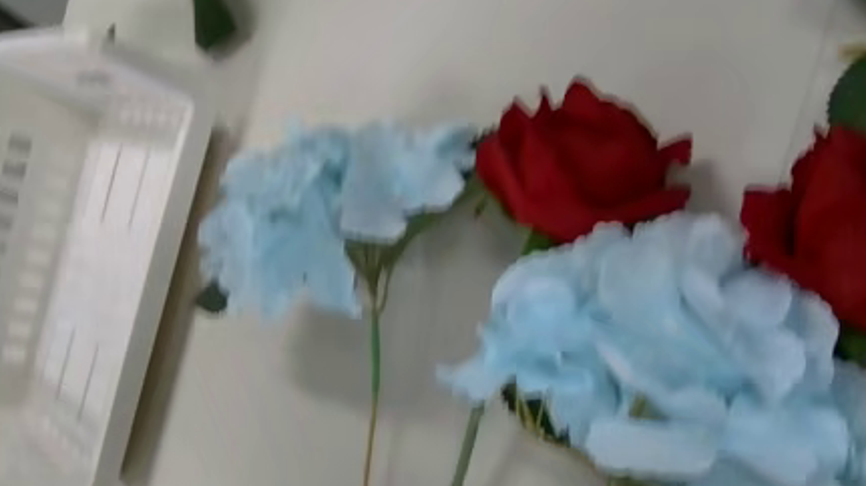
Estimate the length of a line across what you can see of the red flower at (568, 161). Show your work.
True size ≈ 7.9 cm
Edges: (498, 125), (666, 212)
Size in pixels = √((666 - 498)² + (212 - 125)²) = 189 px
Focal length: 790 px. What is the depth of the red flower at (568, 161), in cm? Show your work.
Depth = focal length × true size / size in pixels = 790 × 7.9 / 189 = 33.0 cm
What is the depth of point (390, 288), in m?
0.46
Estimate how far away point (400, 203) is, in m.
0.36
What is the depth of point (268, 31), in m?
0.60
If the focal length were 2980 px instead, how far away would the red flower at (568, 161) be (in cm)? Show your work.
Depth = focal length × true size / size in pixels = 2980 × 7.9 / 189 = 124.6 cm
